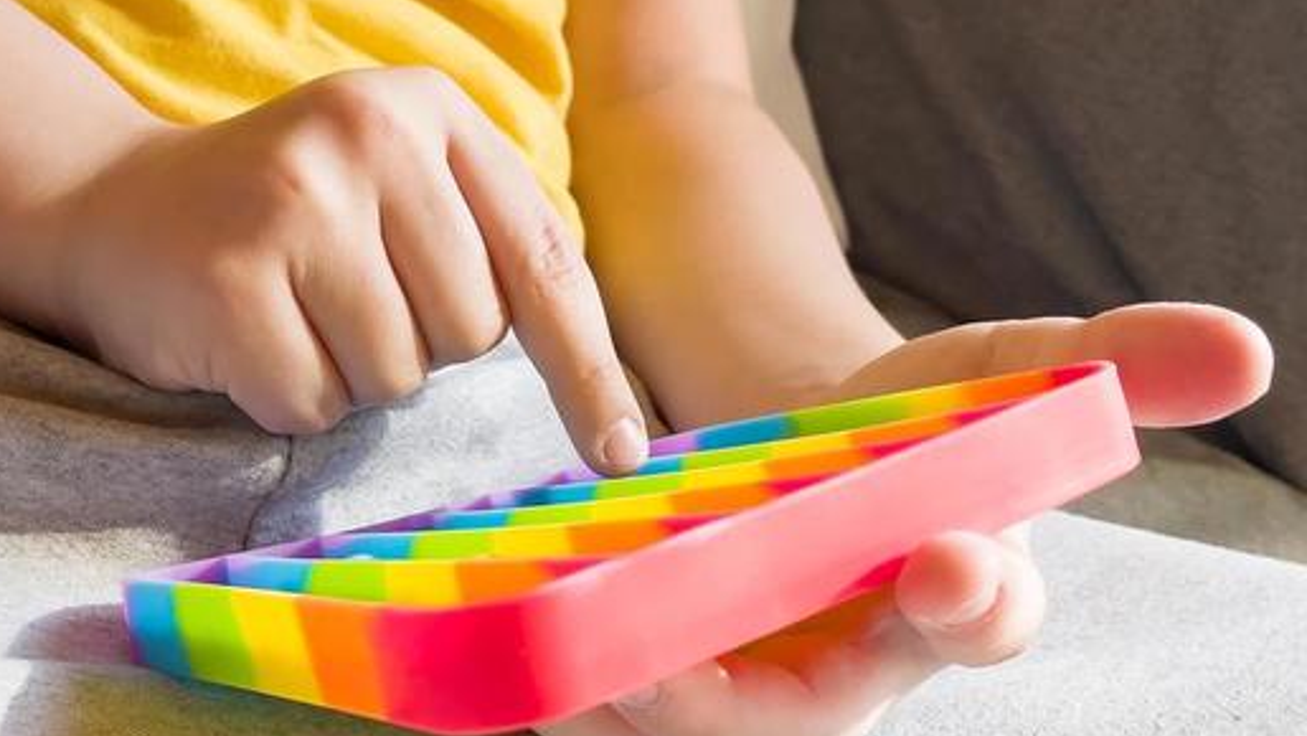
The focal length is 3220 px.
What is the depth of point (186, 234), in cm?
50.7
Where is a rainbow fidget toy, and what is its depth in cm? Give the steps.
Location: (628, 554)
Edges: (148, 661), (1130, 432)
Span in pixels = sqrt((1130 - 148)**2 + (661 - 432)**2) = 1008 px
Real span ~ 13.5 cm
Depth = focal length * real span / span in pixels = 3220 * 13.5 / 1008 = 43.1 cm
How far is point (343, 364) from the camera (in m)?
0.51
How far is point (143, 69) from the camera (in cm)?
57.0
